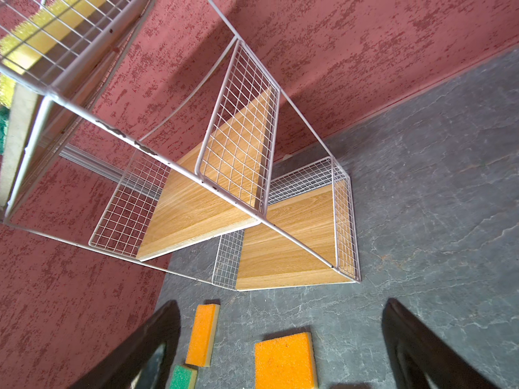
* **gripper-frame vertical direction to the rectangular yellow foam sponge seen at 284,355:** Down
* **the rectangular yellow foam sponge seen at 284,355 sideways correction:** Right 1.5 centimetres
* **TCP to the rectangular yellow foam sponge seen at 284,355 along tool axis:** 14.9 centimetres
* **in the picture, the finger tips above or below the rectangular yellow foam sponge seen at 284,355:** Above
